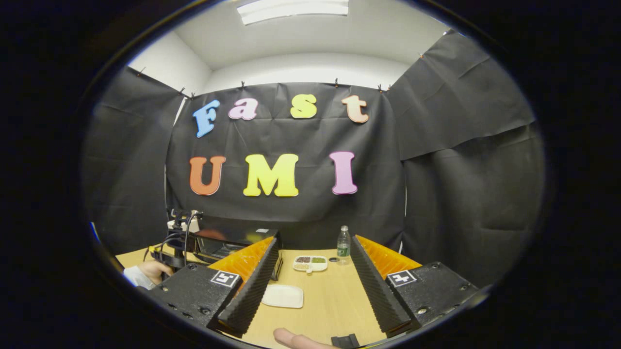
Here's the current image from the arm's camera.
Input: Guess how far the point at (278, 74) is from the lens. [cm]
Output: 120.8 cm
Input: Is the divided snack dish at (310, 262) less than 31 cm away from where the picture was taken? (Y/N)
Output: N
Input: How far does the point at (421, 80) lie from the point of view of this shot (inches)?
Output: 23.6 in
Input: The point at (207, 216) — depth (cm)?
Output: 84.9 cm
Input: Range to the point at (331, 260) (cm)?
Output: 65.9 cm
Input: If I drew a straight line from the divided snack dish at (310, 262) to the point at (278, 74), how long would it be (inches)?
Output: 69.1 in
